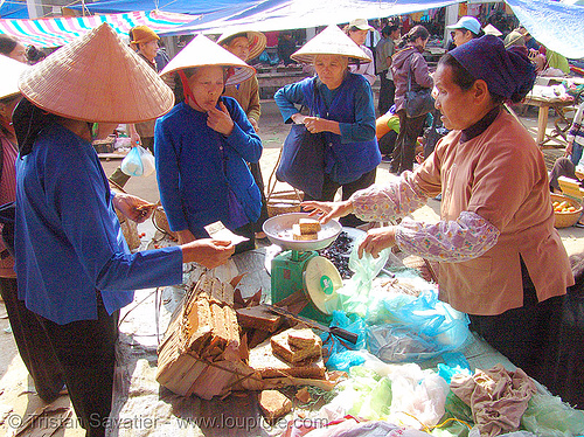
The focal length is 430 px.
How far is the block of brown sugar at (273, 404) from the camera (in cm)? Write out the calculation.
Endpoints: (258, 404), (292, 404)
Real size ≈ 15.7 cm
Size in pixels = 292 - 258 = 34 px
Depth = focal length × real size / size in pixels = 430 × 15.7 / 34 = 198.6 cm
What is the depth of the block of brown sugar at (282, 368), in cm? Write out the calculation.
Endpoints: (248, 360), (323, 361)
Real size ≈ 36.4 cm
Size in pixels = √((323 - 248)² + (361 - 360)²) = 75 px
Depth = focal length × real size / size in pixels = 430 × 36.4 / 75 = 208.7 cm
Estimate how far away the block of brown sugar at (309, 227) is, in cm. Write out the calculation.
Endpoints: (299, 226), (320, 226)
Real size ≈ 12.3 cm
Size in pixels = 320 - 299 = 21 px
Depth = focal length × real size / size in pixels = 430 × 12.3 / 21 = 251.9 cm
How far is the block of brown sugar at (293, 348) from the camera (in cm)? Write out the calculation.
Endpoints: (271, 345), (322, 345)
Real size ≈ 25.1 cm
Size in pixels = 322 - 271 = 51 px
Depth = focal length × real size / size in pixels = 430 × 25.1 / 51 = 211.6 cm
